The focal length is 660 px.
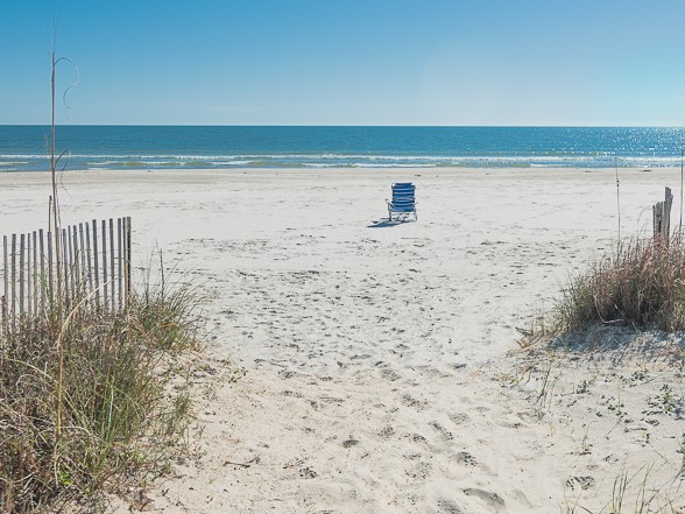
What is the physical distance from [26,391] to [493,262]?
25.3 ft

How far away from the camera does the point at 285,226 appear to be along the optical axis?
1461 cm

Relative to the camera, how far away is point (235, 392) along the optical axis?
528 centimetres

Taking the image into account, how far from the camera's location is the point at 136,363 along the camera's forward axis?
4.30 m

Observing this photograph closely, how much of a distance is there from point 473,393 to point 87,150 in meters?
54.6

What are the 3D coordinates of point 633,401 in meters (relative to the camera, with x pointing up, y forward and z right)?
(-1.05, 4.77, 2.15)

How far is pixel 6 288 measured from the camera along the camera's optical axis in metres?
6.48

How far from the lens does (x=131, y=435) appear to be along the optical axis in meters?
4.01

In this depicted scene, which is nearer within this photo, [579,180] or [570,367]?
[570,367]

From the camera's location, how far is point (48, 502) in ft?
11.4

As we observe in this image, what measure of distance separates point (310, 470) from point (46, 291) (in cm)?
199

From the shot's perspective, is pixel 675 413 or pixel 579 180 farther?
pixel 579 180

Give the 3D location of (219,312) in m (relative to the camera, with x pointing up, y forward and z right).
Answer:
(-0.60, 7.65, -1.36)

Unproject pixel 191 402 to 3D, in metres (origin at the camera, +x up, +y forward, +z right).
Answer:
(-1.01, 4.90, -1.05)

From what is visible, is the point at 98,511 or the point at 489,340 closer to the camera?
the point at 98,511

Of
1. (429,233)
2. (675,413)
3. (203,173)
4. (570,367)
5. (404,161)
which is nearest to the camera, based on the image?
(675,413)

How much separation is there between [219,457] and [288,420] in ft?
2.37

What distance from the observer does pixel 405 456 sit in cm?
426

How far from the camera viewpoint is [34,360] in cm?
394

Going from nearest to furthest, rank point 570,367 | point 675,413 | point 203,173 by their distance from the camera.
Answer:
1. point 675,413
2. point 570,367
3. point 203,173

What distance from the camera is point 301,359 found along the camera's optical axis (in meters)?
6.15

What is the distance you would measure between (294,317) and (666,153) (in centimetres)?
5802

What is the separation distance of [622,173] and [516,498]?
1260 inches
